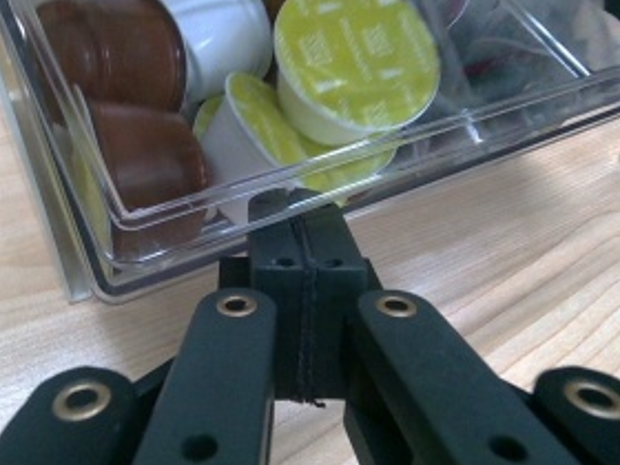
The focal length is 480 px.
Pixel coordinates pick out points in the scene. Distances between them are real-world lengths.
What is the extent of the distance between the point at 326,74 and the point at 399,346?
0.096 m

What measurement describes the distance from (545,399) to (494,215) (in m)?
0.211

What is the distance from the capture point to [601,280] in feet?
0.829

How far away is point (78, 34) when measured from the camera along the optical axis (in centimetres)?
12.9

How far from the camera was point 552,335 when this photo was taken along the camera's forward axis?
0.225 meters

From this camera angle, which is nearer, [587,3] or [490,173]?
[587,3]

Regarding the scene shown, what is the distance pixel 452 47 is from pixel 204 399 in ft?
0.679

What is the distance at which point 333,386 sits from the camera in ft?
0.300

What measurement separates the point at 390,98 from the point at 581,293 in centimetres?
15.9

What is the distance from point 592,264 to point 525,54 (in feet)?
0.363

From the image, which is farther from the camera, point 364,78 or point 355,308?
point 364,78

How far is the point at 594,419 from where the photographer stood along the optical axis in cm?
5.9

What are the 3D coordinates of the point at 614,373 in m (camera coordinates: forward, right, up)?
(0.221, 0.130, -0.061)

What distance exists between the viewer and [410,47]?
156mm

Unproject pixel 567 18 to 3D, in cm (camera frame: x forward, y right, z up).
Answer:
(23.7, 11.8, 9.9)

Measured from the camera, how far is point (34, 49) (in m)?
0.116

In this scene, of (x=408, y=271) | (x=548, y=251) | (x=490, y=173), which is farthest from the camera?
(x=490, y=173)

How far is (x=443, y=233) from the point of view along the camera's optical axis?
9.61 inches

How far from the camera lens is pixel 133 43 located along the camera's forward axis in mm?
138

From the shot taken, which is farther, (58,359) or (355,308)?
(58,359)

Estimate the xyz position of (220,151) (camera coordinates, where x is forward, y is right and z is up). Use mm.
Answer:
(139, -27, 24)

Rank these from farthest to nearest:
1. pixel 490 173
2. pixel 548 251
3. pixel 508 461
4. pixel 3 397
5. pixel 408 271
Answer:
pixel 490 173, pixel 548 251, pixel 408 271, pixel 3 397, pixel 508 461

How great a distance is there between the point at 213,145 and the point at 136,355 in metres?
0.084
